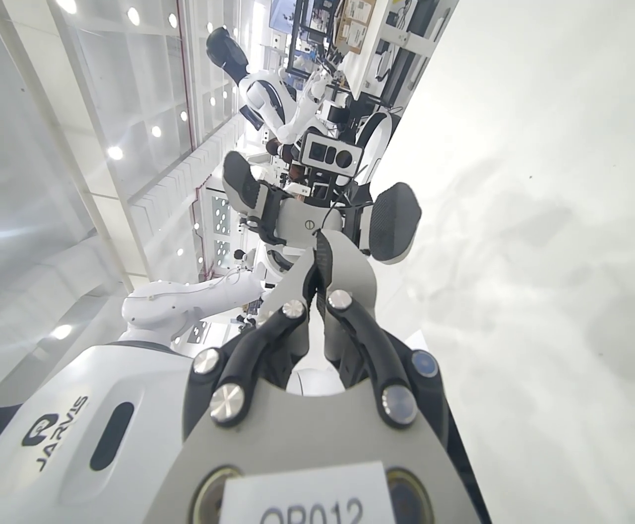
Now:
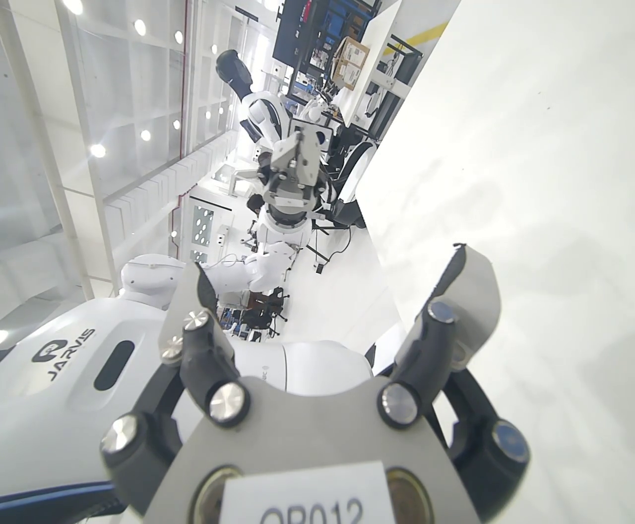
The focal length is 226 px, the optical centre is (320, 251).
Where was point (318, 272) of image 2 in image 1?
hidden
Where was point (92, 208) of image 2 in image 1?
[119, 209]
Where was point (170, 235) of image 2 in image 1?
[193, 228]
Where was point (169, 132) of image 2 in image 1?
[178, 124]
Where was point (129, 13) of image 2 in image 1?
[121, 3]
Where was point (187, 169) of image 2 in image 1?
[200, 161]
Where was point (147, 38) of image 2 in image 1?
[142, 27]
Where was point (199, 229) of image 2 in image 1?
[219, 219]
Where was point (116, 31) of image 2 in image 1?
[112, 24]
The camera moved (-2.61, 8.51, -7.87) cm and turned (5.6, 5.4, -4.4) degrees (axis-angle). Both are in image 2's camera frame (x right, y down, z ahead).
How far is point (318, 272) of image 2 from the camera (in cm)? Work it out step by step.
In image 1: hidden, so can't triangulate
Depth ≈ 314.8 cm
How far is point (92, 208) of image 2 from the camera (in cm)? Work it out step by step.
In image 1: (119, 209)
Lens distortion: too large to triangulate
Depth ≈ 335.2 cm
